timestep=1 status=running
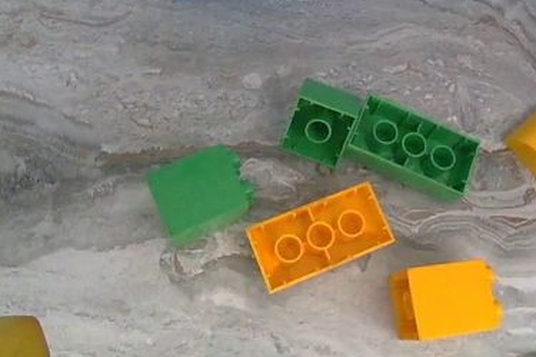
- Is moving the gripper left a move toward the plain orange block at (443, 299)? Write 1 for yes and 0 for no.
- 0
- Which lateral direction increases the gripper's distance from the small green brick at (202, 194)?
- right
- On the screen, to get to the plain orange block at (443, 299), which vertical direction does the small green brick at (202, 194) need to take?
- down
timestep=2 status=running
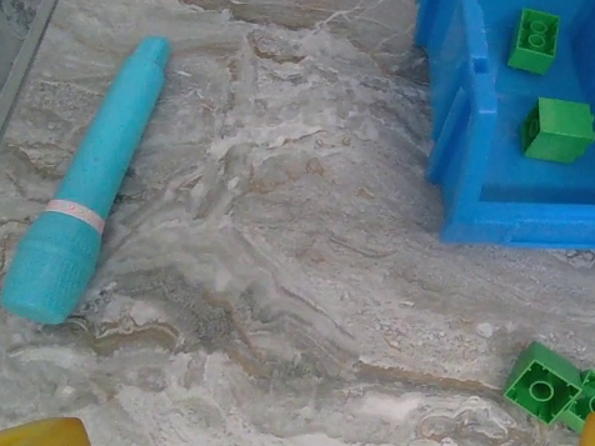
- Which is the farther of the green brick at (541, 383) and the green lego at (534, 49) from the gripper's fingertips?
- the green lego
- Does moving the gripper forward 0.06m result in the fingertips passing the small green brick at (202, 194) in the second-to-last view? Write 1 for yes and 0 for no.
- 0
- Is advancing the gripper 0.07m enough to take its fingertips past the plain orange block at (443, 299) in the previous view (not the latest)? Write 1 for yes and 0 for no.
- 0
